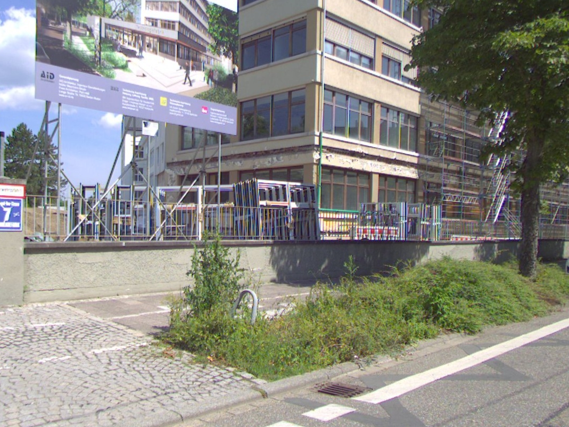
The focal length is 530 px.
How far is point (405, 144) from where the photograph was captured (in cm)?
3906

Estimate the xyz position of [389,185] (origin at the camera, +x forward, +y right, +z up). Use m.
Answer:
(35.06, 6.41, 1.66)

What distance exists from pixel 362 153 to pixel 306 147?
467 cm

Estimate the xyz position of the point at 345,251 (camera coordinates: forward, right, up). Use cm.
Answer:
(1493, 160, -101)

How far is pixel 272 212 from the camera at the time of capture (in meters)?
12.8

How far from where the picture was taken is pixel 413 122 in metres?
37.7

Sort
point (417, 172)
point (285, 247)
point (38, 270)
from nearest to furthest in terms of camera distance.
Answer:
point (38, 270)
point (285, 247)
point (417, 172)

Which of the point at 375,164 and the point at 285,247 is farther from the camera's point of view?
the point at 375,164

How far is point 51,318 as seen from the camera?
7156 mm

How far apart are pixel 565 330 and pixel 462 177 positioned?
35.1m

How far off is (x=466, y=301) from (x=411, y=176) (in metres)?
29.1

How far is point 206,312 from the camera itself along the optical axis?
6.60m

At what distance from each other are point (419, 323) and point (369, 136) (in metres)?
26.4

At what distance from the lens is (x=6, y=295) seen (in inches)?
300

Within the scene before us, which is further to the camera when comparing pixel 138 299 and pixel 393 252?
pixel 393 252

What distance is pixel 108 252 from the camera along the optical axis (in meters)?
9.18

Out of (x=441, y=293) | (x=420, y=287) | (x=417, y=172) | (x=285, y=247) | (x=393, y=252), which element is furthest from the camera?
(x=417, y=172)

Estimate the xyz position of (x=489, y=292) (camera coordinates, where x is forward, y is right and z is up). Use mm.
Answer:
(9915, 3493, -1329)

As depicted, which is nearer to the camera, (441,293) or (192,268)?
(192,268)

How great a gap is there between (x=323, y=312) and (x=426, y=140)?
3321cm

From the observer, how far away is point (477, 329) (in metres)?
8.77

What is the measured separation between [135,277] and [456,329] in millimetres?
5484

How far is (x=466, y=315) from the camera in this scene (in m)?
8.65
